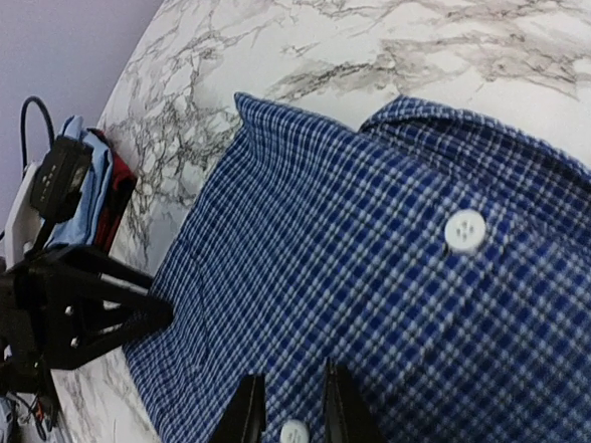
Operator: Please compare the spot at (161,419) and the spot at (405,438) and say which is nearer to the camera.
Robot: The spot at (405,438)
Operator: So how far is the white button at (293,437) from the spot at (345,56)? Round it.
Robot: 0.20 m
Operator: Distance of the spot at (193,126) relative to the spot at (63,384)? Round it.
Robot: 0.38 m
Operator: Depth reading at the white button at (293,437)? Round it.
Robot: 0.11 m
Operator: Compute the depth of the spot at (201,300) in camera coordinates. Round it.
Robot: 0.18 m
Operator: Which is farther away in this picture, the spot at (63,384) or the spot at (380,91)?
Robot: The spot at (63,384)
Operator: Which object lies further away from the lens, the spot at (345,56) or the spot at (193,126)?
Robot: The spot at (193,126)
